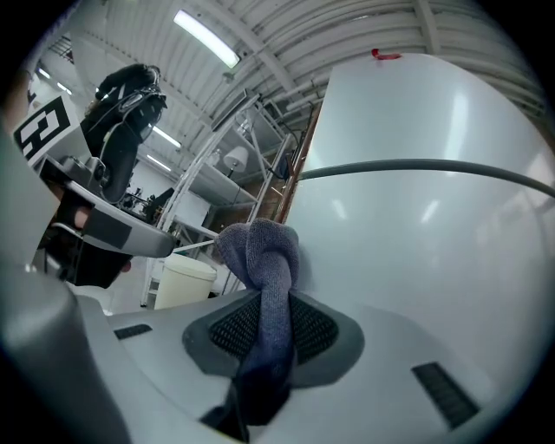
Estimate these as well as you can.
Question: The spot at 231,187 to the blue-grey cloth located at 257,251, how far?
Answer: 40.9 in.

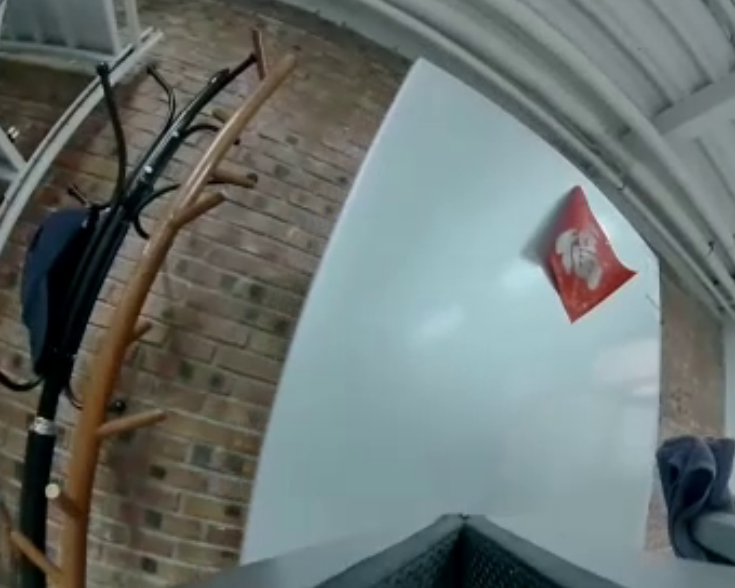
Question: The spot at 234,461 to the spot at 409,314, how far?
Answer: 26.6 in.

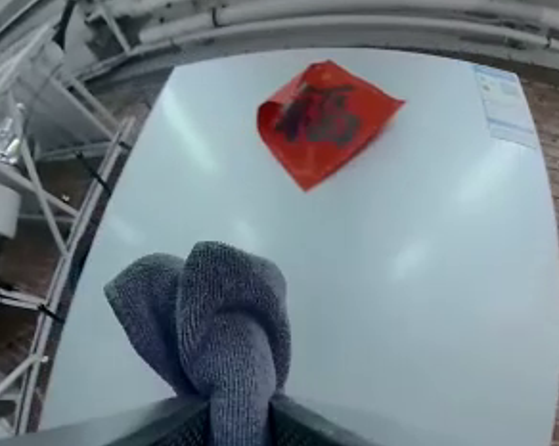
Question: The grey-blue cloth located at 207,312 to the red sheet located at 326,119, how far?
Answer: 10.8 in.

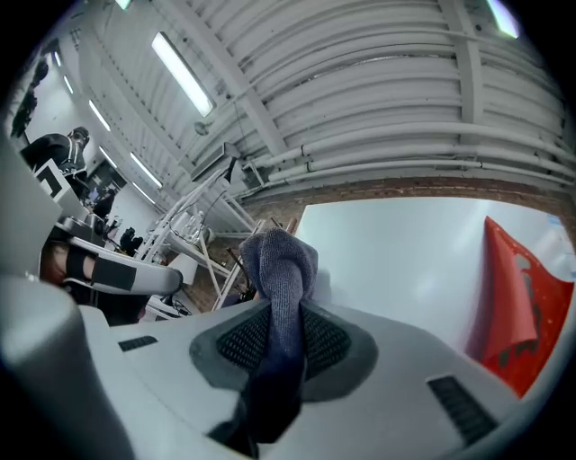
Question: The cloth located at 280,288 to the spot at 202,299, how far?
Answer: 57.1 in.

